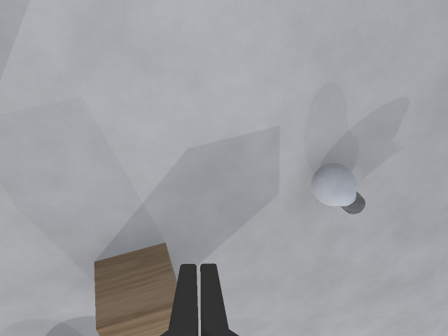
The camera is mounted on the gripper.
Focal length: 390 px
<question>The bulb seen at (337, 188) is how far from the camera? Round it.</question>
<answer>~27 centimetres</answer>
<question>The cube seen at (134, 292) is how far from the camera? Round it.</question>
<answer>~27 centimetres</answer>
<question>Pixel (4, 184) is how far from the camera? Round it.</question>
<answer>~23 centimetres</answer>
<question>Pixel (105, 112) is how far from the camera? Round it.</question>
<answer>~22 centimetres</answer>
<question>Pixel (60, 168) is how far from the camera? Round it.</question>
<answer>~23 centimetres</answer>
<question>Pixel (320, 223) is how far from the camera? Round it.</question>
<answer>~34 centimetres</answer>
